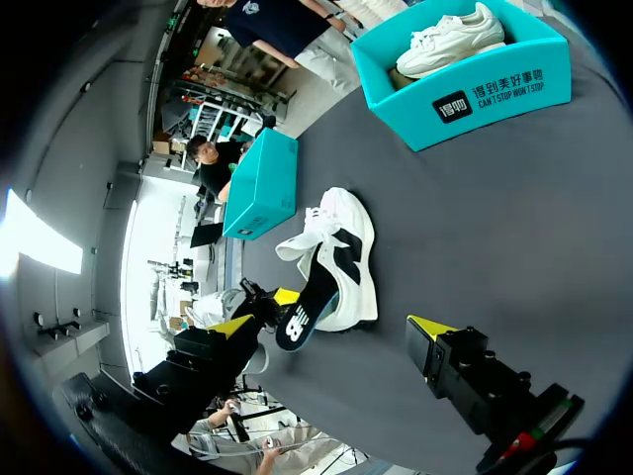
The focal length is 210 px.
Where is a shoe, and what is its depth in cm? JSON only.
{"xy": [334, 241], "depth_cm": 36.1}
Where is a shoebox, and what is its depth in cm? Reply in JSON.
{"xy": [262, 195], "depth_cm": 55.6}
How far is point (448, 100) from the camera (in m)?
0.210
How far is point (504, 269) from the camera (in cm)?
21.2
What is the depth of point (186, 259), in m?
3.345
